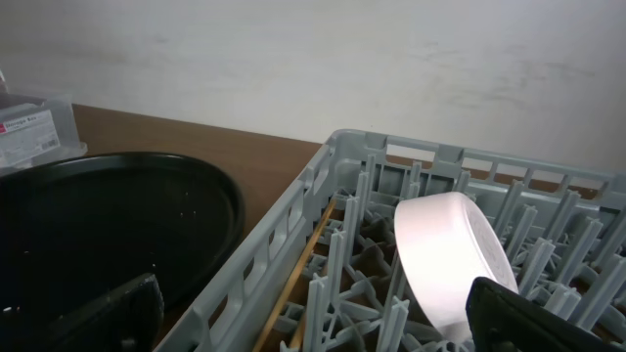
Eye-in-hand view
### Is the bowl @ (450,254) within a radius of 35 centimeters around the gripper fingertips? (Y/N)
Y

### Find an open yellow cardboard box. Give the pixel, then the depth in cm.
no open yellow cardboard box in view

